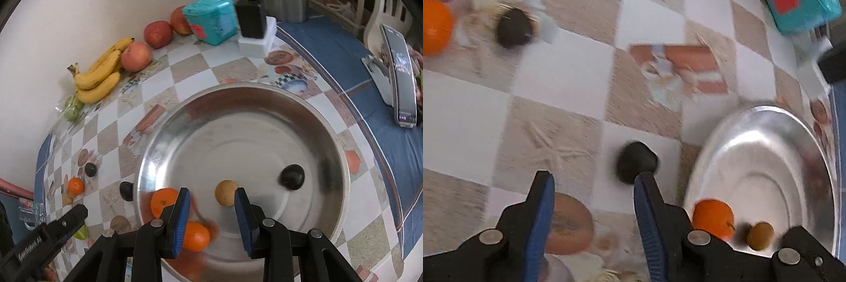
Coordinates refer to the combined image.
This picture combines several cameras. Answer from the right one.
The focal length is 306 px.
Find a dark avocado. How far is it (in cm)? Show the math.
Location: (634, 160)
Endpoints: (614, 171), (653, 152)
Size in pixels = √((653 − 614)² + (171 − 152)²) = 43 px
Actual size ≈ 2.9 cm
Distance = focal length × actual size / size in pixels = 306 × 2.9 / 43 = 20.6 cm
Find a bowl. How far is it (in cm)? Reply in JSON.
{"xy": [775, 141], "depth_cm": 26.9}
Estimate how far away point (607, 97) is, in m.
0.224
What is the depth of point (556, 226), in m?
0.181
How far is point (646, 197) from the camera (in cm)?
9.7
